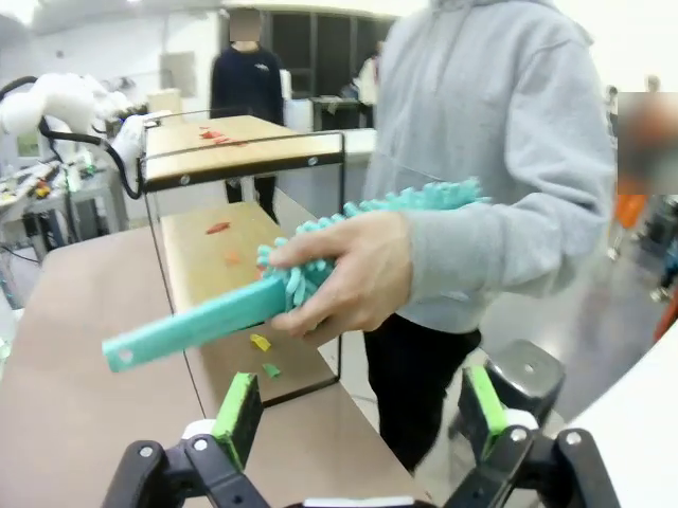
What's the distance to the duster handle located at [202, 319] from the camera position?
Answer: Depth: 251 millimeters.
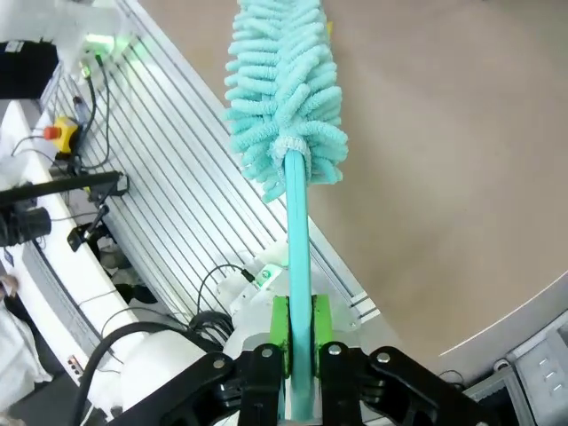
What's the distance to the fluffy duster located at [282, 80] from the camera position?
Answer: Depth: 155 millimeters.
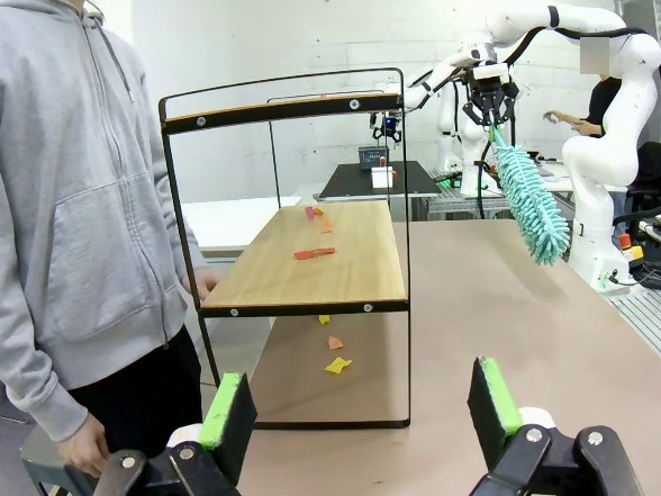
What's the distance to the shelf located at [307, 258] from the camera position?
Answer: Depth: 472 millimeters.
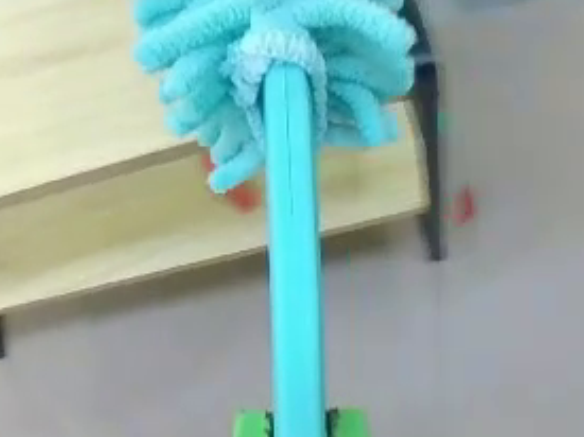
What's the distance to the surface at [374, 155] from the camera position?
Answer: Depth: 470 millimeters.
